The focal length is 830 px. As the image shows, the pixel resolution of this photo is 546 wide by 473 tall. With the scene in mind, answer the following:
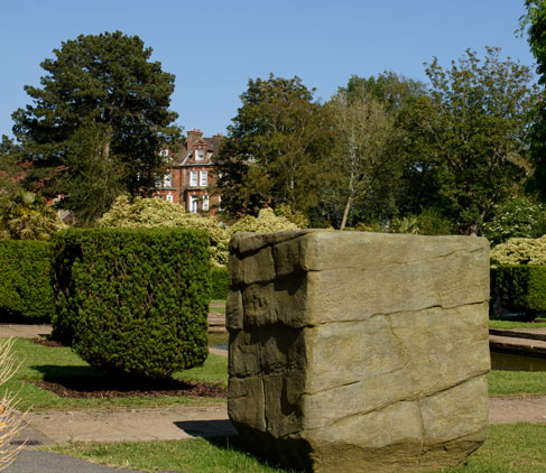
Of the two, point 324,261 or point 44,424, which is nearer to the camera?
point 324,261

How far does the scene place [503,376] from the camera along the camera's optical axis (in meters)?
14.4

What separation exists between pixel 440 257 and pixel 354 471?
2034mm

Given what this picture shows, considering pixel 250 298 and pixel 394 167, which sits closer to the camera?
pixel 250 298

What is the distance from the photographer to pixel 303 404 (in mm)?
6750

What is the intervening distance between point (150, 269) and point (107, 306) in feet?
2.44

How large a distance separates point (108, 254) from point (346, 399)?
523cm

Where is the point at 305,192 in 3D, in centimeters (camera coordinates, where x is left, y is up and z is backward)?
(-216, 292, -5492)

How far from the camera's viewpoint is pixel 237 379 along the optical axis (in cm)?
791

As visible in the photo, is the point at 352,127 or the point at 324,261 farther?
the point at 352,127

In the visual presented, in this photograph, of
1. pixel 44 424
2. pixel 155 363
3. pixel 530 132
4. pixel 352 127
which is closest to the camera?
pixel 44 424

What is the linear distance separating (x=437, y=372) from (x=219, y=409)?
13.8 ft

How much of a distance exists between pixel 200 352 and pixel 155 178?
50731 millimetres

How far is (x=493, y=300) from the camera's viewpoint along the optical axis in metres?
32.1

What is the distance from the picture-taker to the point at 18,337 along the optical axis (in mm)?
17947

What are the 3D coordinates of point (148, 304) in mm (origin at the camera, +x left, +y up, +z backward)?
(1654, -905, -11121)

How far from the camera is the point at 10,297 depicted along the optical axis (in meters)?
21.3

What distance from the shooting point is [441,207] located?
2056 inches

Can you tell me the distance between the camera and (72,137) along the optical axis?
180ft

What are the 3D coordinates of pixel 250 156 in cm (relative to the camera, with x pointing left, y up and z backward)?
(150, 541, -5654)

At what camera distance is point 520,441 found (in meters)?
8.91

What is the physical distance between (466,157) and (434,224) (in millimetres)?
6506

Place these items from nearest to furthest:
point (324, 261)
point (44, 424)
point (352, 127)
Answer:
point (324, 261) < point (44, 424) < point (352, 127)
